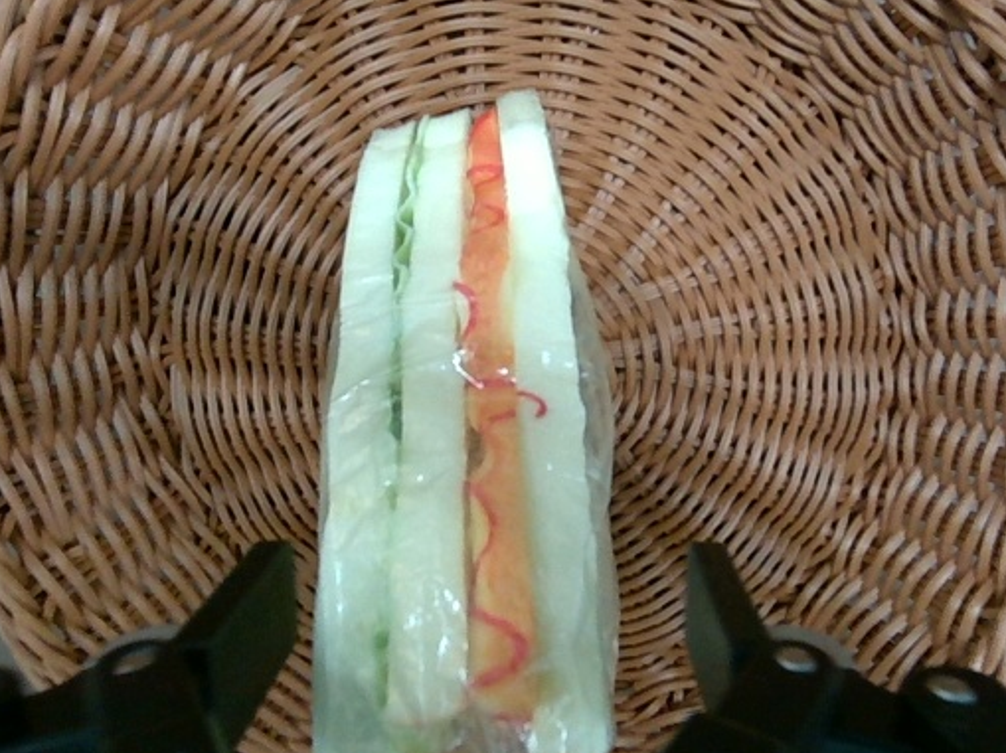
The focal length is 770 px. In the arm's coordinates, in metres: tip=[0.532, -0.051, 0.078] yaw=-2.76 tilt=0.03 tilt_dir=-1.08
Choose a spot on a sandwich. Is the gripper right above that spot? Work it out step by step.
Sandwich: at (465, 467)
Where the gripper would land: (495, 564)
Offset right in the image ≈ -0.002 m
Offset up in the image ≈ 0.029 m
Image right, in the arm's axes = (cos(yaw), sin(yaw)) = (cos(-2.76), sin(-2.76)) = (-0.928, -0.372)
Image up, in the arm's axes = (-sin(yaw), cos(yaw)) = (0.372, -0.928)
Move = offset right · image right + offset up · image up = -0.002 · (-0.928, -0.372) + 0.029 · (0.372, -0.928) = (0.013, -0.026) m
Goal = tip + move = (0.532, -0.051) + (0.013, -0.026) = (0.545, -0.077) m
Distance to move = √(0.013² + (-0.026)²) = 0.029 m
Lined up (within 0.02 m)? 0.029 ≥ 0.02, so no
